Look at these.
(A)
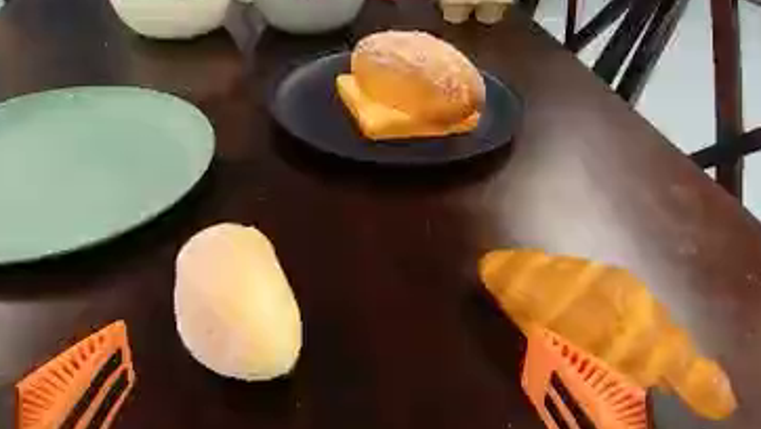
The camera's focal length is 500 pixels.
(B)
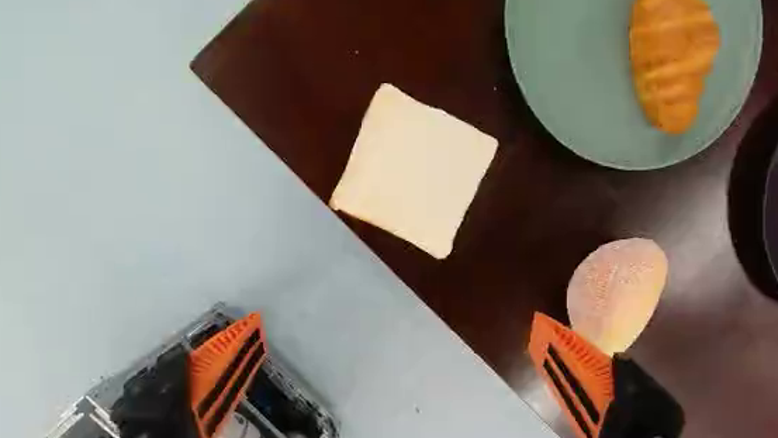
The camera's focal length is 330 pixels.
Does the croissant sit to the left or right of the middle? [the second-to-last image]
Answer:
Right
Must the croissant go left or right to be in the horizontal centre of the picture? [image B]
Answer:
Left
